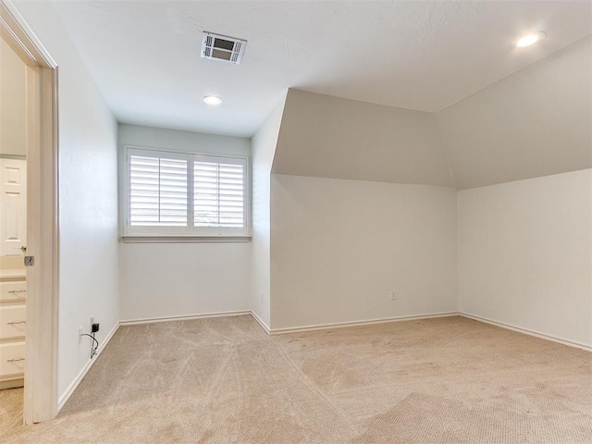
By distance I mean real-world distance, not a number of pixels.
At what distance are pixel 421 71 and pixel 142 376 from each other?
335 cm

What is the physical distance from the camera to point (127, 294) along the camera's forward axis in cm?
376

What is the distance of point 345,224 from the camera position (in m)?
3.82

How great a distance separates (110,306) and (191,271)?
3.29 ft

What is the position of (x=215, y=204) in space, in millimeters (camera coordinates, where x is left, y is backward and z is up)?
(1104, -4156, 233)

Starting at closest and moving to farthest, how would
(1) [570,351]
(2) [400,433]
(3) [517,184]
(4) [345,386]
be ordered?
(2) [400,433] → (4) [345,386] → (1) [570,351] → (3) [517,184]

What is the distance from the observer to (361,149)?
360cm

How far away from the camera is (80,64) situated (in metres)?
2.32

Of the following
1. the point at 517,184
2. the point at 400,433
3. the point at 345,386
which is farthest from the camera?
the point at 517,184

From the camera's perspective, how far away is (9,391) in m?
2.14

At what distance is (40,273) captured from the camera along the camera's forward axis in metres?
1.76

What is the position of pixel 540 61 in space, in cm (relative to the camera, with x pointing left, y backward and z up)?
(-197, -245, 129)

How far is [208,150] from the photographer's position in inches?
163

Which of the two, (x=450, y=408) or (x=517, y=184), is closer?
(x=450, y=408)

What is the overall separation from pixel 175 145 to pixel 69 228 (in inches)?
87.1

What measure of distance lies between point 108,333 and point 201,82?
2.68m

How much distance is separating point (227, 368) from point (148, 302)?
1846mm

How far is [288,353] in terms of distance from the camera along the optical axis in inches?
112

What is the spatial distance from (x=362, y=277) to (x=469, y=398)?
1908mm

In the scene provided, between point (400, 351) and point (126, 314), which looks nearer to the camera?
point (400, 351)

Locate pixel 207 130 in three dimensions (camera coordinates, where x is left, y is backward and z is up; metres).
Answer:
(1.18, -4.05, 1.21)

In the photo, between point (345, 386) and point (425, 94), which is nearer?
point (345, 386)

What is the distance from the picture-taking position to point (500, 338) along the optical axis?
329 centimetres
